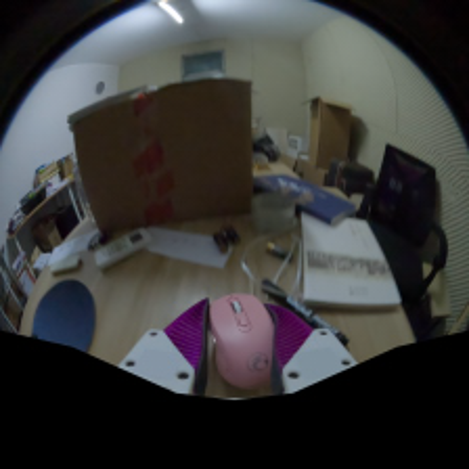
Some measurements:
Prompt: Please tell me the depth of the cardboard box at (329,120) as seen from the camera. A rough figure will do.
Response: The cardboard box at (329,120) sits about 1405 millimeters away.

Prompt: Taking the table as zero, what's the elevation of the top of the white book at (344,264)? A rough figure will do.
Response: Its top is 18 millimeters up.

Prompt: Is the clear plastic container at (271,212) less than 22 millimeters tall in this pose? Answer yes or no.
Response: no

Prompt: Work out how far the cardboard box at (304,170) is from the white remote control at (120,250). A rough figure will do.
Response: It's about 2211 millimeters.

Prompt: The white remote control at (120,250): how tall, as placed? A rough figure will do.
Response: It stands 19 millimeters high.

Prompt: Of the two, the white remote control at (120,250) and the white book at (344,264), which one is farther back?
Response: That would be the white remote control.

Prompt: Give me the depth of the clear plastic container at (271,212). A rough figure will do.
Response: Approximately 347 millimeters.

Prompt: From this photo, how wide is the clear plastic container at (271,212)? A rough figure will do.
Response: 86 millimeters or so.

